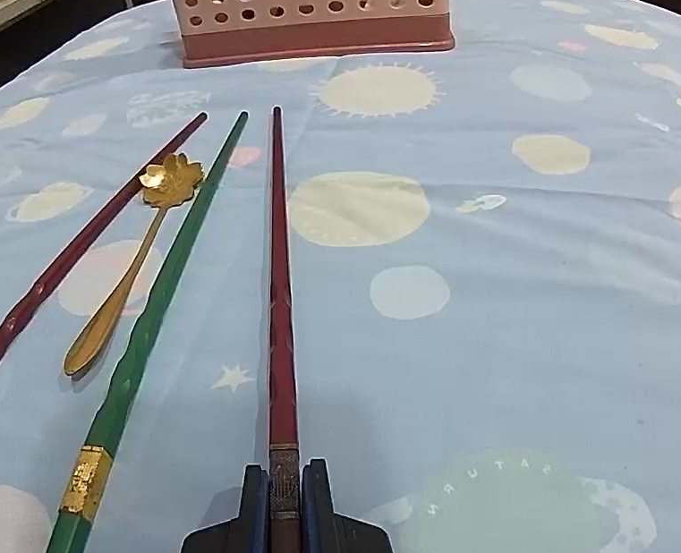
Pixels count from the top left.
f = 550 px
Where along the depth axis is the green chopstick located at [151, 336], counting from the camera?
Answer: Maybe 16 cm.
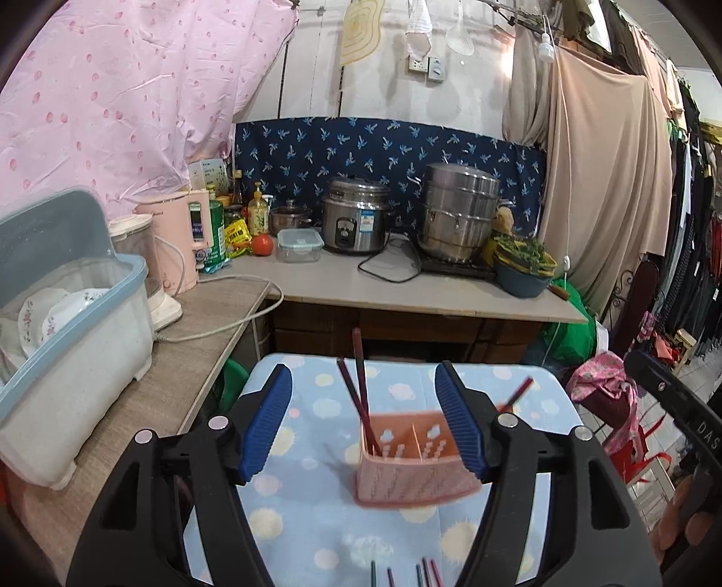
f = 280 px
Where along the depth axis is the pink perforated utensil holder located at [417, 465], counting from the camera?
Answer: Maybe 23 cm.
